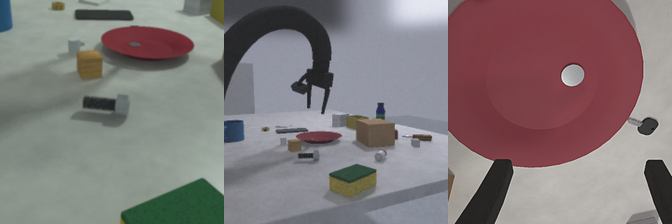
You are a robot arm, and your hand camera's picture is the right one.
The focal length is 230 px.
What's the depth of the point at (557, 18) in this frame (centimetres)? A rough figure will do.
18
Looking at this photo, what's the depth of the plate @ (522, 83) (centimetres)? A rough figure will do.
22
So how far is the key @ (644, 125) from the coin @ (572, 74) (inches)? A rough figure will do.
5
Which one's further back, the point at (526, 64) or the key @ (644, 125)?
key @ (644, 125)
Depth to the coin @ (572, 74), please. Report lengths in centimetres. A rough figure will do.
22
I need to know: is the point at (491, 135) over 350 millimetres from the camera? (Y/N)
N
